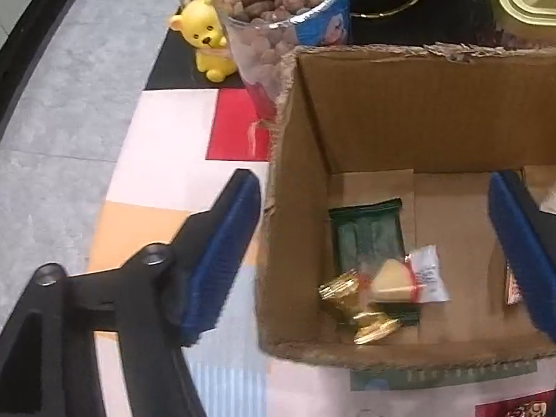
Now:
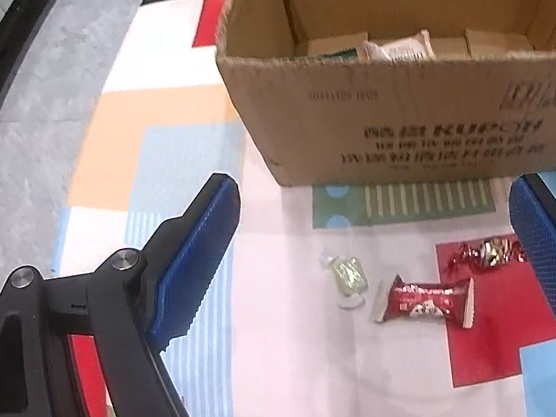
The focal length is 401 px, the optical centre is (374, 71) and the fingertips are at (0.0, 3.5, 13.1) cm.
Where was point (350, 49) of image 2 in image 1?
[394, 198]
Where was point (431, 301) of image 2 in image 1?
out of view
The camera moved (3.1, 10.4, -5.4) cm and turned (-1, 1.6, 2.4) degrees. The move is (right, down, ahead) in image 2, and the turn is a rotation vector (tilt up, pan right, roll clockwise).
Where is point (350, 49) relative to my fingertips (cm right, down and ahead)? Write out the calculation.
Match in image 1: (394, 198)
Lens distortion: small
With the camera's turn undone = (394, 198) rotated by (1, -1.6, -2.4) degrees = (388, 189)
Shift in y = 189 - 49 = 140 px
Pixels from centre = 189 - 71 = 118 px
Depth = (focal length * move down - pixels from centre * move ahead) / shift = (401 * 10.4 - 118 * (-5.4)) / 140 = (4170.4 - (-637.2)) / 140 = 4807.6 / 140 = 34.3 cm
Right of the camera = (x - centre x) * depth / focal length = (350 - 374) * 34.3 / 401 = -2.1 cm
Down from the camera = (y - centre y) * depth / focal length = (49 - 71) * 34.3 / 401 = -1.9 cm
Offset = (right, down, depth) - fingertips = (-2.1, -1.9, 34.3) - (0.0, 3.5, 13.1) = (-2.1, -5.4, 21.2) cm
Between the fingers? no
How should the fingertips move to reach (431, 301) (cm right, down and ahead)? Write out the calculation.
Match in image 1: out of view, so can't triangulate
Estimated depth: about 21.7 cm
Right of the camera: about 3.5 cm
Down from the camera: about 14.2 cm
Offset = (right, down, depth) - fingertips = (3.5, 14.2, 21.7) - (0.0, 3.5, 13.1) = (3.5, 10.7, 8.6) cm
Between the fingers? no
